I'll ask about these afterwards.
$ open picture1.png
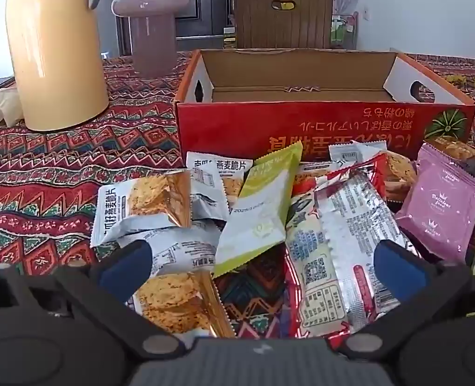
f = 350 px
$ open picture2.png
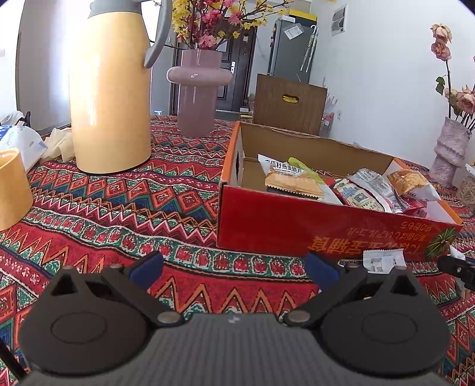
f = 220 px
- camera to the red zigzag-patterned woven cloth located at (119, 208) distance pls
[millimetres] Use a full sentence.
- Along the camera's viewing axis, the red zigzag-patterned woven cloth located at (119, 208) is 236 mm out.
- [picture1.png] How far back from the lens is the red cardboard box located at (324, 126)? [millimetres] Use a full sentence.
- The distance from the camera to the red cardboard box located at (324, 126) is 323 mm.
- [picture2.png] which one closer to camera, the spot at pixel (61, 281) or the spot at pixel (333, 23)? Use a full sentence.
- Looking at the spot at pixel (61, 281) and the spot at pixel (333, 23), the camera sits closer to the spot at pixel (61, 281).
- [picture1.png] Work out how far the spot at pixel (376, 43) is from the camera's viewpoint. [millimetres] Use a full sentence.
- Looking through the camera, the spot at pixel (376, 43) is about 1732 mm away.
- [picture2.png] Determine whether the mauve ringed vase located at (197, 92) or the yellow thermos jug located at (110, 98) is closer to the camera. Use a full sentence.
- Of the mauve ringed vase located at (197, 92) and the yellow thermos jug located at (110, 98), the one in front from the camera's view is the yellow thermos jug.
